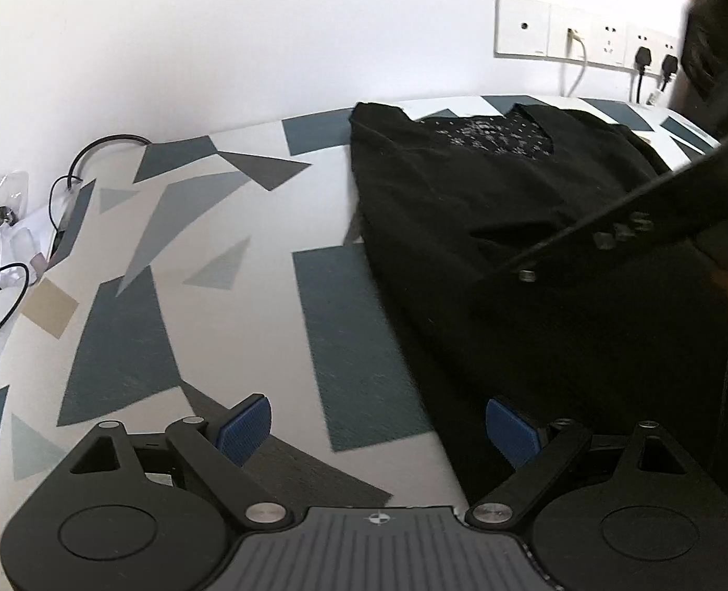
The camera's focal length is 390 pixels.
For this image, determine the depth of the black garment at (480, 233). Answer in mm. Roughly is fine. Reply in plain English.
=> Approximately 254 millimetres.
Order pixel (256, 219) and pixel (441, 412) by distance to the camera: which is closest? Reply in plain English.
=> pixel (441, 412)
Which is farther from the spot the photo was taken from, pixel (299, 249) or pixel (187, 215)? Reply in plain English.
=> Pixel (187, 215) sits farther back.
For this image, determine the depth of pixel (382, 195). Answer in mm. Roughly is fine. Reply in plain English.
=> It's roughly 285 millimetres from the lens.
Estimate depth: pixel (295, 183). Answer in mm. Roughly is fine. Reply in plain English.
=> 332 millimetres from the camera.
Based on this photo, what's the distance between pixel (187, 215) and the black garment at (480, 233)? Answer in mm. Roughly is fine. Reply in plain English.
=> About 246 millimetres apart.
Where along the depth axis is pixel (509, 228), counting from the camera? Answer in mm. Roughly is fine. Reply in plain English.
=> Its depth is about 254 millimetres.
